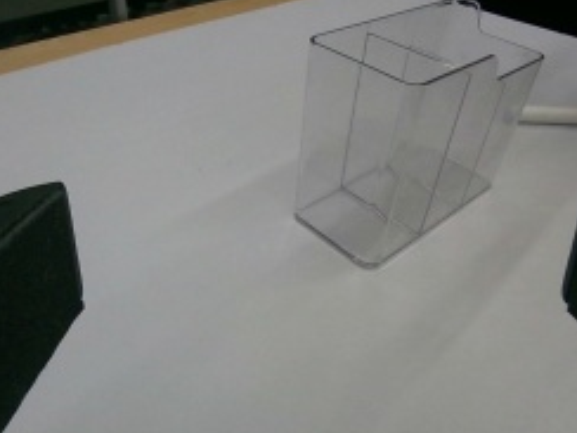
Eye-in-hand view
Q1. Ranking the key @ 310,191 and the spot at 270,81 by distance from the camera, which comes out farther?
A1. Not in frame.

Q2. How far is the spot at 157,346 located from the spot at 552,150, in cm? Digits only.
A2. 31.2

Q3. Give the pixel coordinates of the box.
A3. 410,128

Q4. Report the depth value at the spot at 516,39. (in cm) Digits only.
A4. 54.6

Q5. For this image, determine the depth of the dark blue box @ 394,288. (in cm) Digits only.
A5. Not in view.

